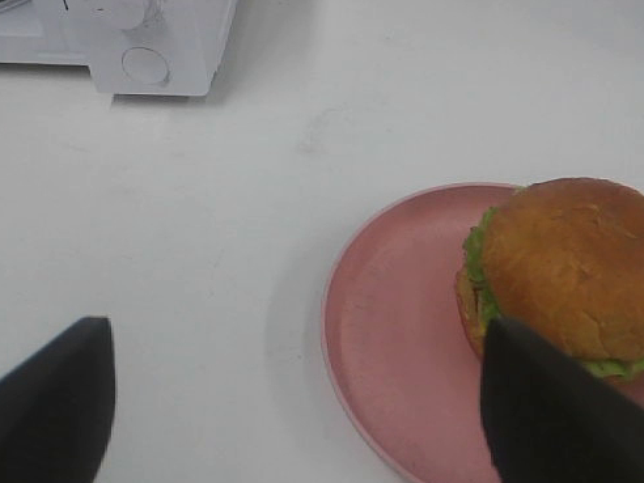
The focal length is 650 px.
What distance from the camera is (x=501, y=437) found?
11.5 centimetres

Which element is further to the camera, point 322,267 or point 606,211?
point 322,267

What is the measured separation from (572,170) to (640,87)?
0.124 meters

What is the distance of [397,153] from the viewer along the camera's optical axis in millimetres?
497

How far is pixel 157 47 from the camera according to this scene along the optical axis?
1.578 feet

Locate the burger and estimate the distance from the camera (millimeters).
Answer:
(581, 271), 311 millimeters

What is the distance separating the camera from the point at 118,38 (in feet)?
1.563

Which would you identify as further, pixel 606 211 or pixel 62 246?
pixel 62 246

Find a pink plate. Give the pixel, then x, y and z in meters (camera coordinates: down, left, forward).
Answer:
(405, 361), at (0.069, -0.047, 0.384)

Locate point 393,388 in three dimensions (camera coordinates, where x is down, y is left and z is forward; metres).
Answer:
(0.081, -0.040, 0.374)

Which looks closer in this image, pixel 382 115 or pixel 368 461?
pixel 368 461

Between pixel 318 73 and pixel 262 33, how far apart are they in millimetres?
81

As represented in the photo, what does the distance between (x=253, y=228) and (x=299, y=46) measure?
0.215 m

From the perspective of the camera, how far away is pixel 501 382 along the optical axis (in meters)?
0.114

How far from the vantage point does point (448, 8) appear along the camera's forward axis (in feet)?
2.026

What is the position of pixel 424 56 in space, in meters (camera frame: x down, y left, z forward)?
(-0.164, -0.091, 0.572)

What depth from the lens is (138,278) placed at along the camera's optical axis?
1.407 ft

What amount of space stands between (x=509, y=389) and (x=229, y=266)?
0.337m

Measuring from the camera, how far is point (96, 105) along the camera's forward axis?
0.537 meters
